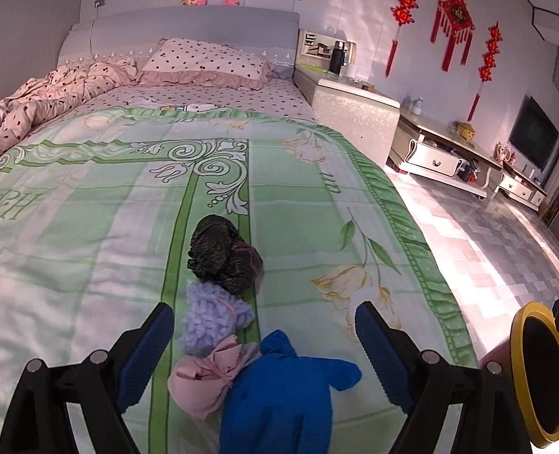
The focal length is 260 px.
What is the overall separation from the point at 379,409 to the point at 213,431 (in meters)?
0.14

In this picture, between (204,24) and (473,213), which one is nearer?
(204,24)

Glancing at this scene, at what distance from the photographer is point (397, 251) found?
0.33m

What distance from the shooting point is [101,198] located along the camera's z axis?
0.33 metres

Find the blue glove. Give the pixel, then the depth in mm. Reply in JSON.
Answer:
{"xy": [277, 413], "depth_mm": 147}

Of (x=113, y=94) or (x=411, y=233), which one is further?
(x=113, y=94)

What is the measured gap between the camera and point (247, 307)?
0.23m

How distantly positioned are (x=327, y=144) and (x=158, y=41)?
167.8 centimetres

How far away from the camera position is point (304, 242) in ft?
1.05

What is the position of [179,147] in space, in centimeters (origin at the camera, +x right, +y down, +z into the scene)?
(-20.4, -16.5, 48.0)

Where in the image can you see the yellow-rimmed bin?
(545, 374)

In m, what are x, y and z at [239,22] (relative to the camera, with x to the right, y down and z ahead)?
(-0.264, -1.510, 1.400)

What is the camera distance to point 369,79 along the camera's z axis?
77.76 inches

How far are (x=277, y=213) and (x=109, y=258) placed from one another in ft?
0.77

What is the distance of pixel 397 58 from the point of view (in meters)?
1.82

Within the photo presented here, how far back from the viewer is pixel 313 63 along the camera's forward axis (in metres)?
1.63

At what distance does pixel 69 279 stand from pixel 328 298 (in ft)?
0.99

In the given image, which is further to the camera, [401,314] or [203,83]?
[203,83]

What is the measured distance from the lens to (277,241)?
1.049 ft
